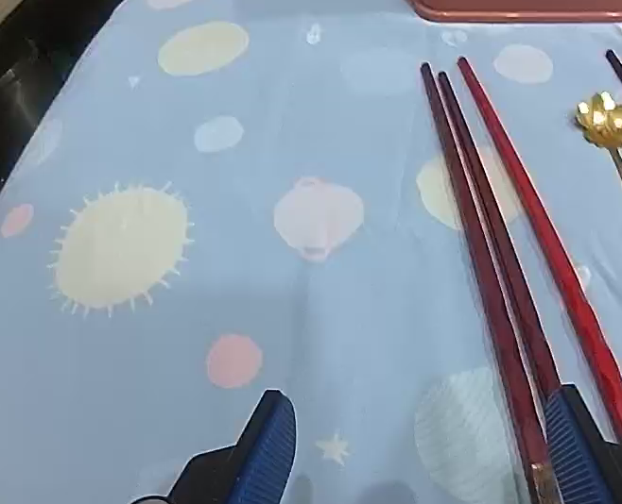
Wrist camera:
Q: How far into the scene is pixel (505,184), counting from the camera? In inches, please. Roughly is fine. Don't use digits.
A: nine inches
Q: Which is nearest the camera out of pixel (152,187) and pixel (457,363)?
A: pixel (457,363)
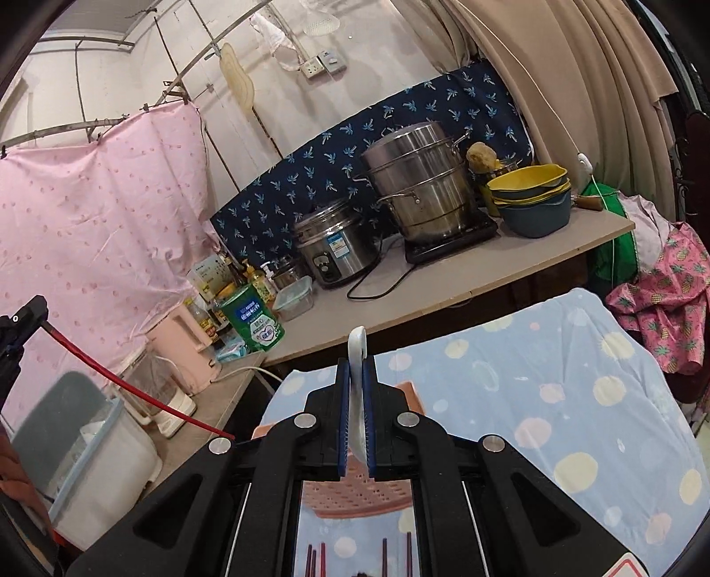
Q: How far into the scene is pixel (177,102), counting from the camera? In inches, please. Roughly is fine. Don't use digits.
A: thirty-four inches
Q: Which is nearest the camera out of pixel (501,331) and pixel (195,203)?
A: pixel (501,331)
